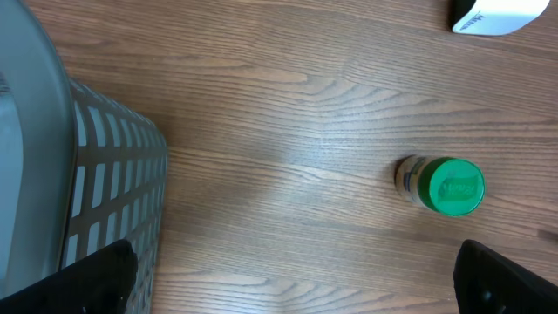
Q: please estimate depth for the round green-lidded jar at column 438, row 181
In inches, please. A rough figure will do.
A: 12 in.
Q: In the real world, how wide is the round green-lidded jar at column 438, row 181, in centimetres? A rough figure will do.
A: 6 cm.
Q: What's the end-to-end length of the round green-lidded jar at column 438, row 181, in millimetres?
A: 99 mm.
